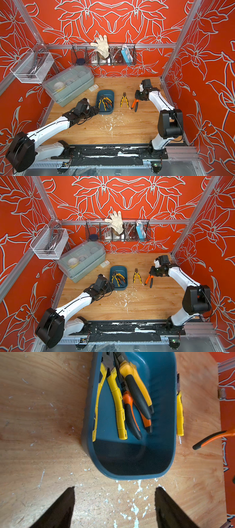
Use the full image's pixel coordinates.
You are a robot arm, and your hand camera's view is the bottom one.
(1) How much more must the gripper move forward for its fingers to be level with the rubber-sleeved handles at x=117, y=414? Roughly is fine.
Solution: 134 mm.
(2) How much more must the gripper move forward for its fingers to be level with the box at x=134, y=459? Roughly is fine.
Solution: 113 mm.
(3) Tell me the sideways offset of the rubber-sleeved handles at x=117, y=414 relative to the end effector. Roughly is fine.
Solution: Right: 9 mm.
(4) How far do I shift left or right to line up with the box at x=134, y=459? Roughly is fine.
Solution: Right: 42 mm.
